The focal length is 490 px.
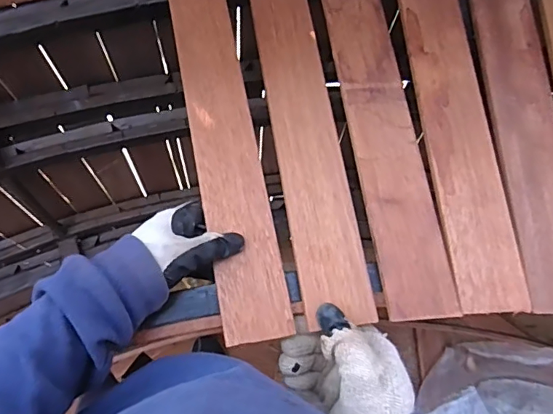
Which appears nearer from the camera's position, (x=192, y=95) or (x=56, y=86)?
(x=192, y=95)

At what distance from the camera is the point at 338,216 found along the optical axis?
49.3 centimetres

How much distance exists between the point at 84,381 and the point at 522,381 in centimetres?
109.9

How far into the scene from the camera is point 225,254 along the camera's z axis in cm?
45.6

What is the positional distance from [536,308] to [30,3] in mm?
629

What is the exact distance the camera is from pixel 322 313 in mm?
455

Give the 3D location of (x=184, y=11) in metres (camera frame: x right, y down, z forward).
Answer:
(-0.104, -0.219, 0.527)

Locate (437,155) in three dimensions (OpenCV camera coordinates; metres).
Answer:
(0.162, -0.055, 0.519)

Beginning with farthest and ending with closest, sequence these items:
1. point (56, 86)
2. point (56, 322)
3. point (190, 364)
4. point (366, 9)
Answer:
point (56, 86) → point (366, 9) → point (190, 364) → point (56, 322)

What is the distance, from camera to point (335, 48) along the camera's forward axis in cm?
54.6

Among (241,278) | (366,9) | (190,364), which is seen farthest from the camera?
(366,9)

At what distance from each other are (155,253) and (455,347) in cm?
109.1

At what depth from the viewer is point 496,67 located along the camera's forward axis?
0.549m

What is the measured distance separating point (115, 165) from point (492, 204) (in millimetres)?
647

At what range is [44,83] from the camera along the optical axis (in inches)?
27.47

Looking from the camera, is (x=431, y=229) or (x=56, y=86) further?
(x=56, y=86)

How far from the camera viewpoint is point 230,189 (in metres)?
0.487

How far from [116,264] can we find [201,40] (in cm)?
26.4

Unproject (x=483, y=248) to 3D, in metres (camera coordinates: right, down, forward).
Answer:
(0.195, 0.037, 0.500)

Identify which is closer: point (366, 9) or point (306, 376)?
point (306, 376)

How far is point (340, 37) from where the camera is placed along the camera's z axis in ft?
1.795

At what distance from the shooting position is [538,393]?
118.5cm

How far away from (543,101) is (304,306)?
33.8 cm
